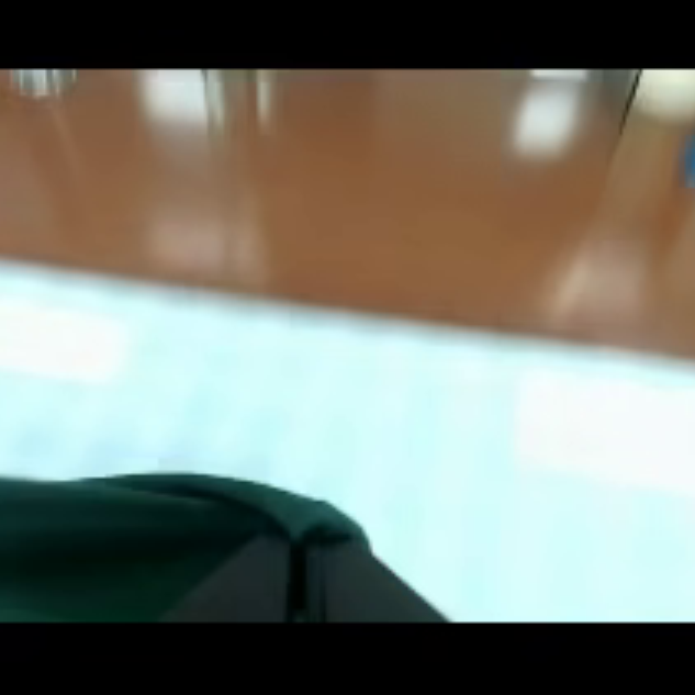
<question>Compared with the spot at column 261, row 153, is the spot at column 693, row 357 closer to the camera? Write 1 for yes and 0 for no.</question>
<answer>1</answer>
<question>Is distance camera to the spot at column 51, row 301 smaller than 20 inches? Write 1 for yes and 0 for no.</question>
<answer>0</answer>
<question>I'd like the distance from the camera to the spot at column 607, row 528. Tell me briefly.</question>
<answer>The depth is 29.0 inches.</answer>
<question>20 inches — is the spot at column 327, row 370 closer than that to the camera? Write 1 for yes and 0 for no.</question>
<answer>0</answer>
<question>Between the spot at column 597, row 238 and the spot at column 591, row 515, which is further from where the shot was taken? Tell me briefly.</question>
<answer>The spot at column 597, row 238 is more distant.</answer>
